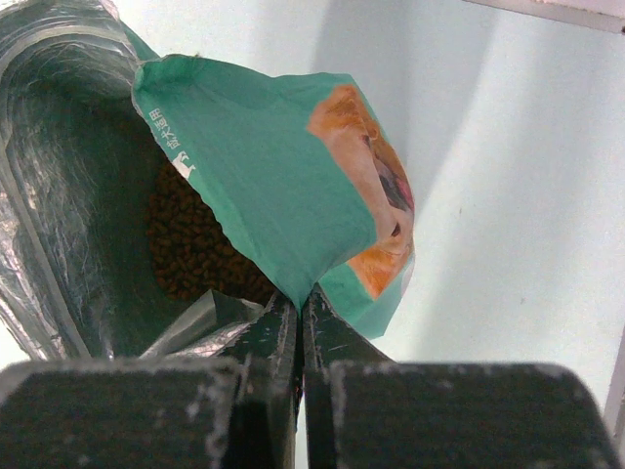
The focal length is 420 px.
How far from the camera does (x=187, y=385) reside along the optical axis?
3.3cm

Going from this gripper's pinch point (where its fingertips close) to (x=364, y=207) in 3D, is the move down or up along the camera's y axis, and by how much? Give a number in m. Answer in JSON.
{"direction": "up", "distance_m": 0.028}

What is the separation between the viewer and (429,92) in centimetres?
49.8

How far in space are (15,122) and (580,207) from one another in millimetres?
516

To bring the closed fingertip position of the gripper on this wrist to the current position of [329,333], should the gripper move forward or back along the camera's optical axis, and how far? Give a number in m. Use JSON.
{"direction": "back", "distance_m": 0.056}

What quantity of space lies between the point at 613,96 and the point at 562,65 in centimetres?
6.5

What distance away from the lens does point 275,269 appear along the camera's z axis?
0.12 meters

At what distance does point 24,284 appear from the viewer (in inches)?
5.25

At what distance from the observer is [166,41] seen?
533 mm

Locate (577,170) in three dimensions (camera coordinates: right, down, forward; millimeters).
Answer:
(296, -72, 474)

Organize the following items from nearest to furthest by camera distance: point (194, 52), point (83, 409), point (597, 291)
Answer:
point (83, 409) → point (597, 291) → point (194, 52)

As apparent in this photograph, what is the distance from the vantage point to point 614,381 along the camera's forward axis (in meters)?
0.45

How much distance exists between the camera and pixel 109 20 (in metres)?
0.14

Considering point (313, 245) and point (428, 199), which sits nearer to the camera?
point (313, 245)

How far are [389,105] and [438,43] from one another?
0.318 feet

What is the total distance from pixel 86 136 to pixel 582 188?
1.632 feet

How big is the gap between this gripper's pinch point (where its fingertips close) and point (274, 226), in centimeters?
2.9

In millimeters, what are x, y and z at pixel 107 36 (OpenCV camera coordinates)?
(-69, -67, 139)

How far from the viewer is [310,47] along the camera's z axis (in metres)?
0.52

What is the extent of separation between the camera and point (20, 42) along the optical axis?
0.438ft

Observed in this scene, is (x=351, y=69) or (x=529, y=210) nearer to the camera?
(x=529, y=210)

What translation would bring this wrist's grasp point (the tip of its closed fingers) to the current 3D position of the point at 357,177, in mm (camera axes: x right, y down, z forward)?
(22, -40, 12)

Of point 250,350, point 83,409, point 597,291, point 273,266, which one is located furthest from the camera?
point 597,291

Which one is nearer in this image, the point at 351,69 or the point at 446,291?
the point at 446,291

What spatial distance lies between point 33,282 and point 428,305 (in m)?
0.40

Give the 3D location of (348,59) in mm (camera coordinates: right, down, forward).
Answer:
(43, -213, 511)

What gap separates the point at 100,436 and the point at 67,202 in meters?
0.14
